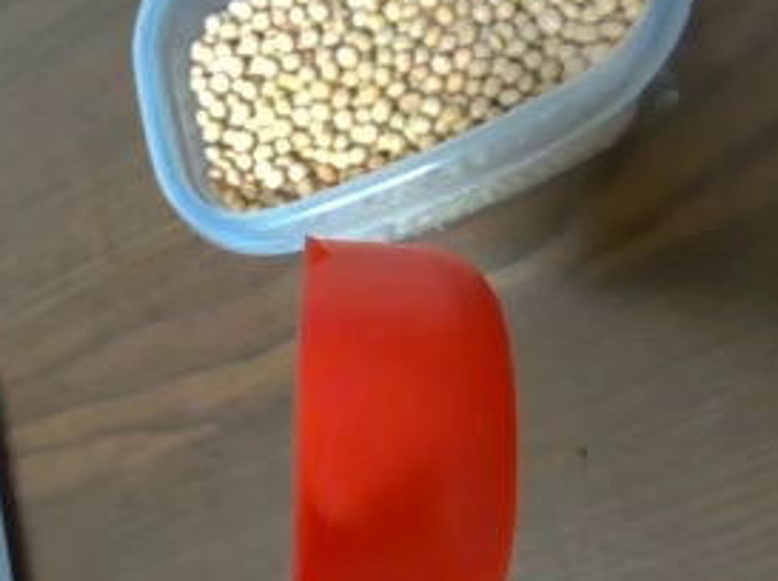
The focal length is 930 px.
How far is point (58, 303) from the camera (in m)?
0.388
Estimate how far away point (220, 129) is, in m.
0.299
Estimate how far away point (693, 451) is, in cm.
27.1
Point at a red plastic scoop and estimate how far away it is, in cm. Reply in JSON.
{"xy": [408, 431], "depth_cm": 11.2}
